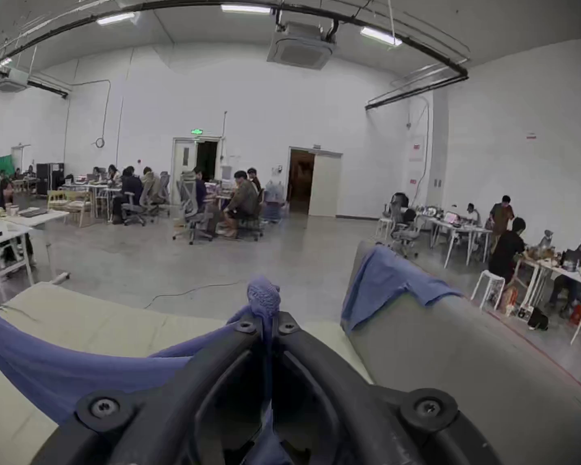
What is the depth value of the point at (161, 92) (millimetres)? 5302 mm.
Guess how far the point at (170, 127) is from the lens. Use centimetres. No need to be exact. 568 cm.
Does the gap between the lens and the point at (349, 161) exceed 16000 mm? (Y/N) N.
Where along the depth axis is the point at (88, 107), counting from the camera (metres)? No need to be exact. 4.79 m.
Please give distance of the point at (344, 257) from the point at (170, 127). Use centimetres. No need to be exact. 589 cm.
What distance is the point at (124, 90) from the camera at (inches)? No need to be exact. 196 in.
